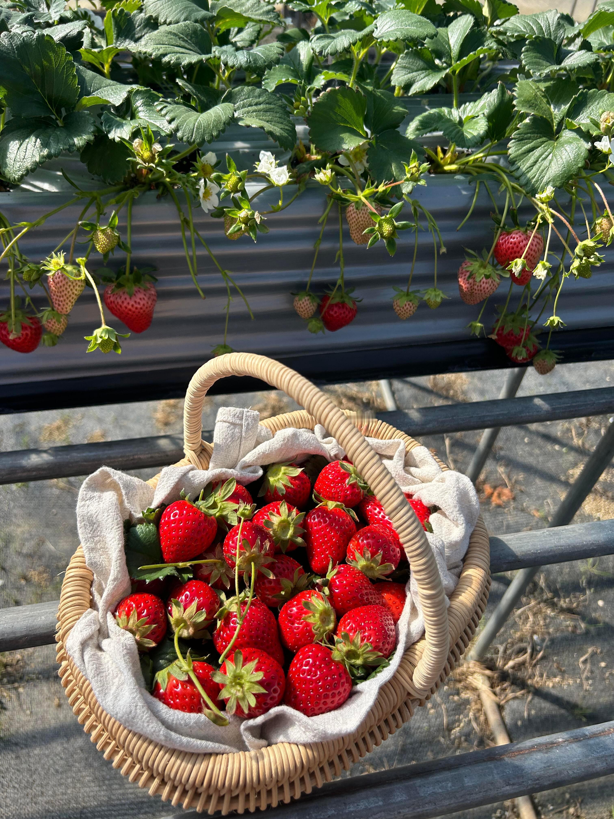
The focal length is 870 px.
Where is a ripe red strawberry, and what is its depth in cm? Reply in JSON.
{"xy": [327, 535], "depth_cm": 59.7}
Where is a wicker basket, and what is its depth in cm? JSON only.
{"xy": [394, 697], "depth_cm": 52.5}
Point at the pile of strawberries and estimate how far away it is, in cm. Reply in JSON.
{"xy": [265, 593], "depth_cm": 57.7}
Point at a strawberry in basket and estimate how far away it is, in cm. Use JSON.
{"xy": [250, 683], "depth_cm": 50.8}
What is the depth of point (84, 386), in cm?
72.1
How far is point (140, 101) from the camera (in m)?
0.622
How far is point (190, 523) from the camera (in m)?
0.570
